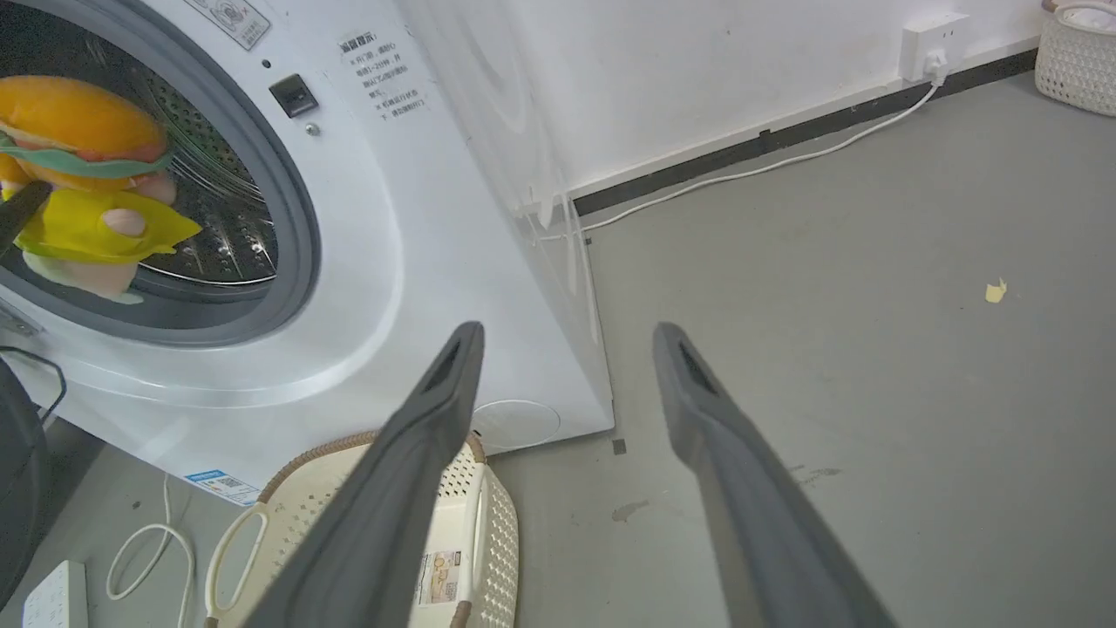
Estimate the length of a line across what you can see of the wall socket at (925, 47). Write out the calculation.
Actual size ≈ 11.4 cm
Edge pixels: (901, 47), (966, 47)
Apparent size = 966 - 901 = 65 px
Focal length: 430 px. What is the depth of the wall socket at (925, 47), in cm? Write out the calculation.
Distance = focal length * actual size / apparent size = 430 * 11.4 / 65 = 75.4 cm
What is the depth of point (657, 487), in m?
0.504
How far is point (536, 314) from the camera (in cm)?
38.7
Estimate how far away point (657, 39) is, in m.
0.714
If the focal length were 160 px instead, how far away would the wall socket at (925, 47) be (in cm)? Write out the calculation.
Distance = focal length * actual size / apparent size = 160 * 11.4 / 65 = 28.1 cm
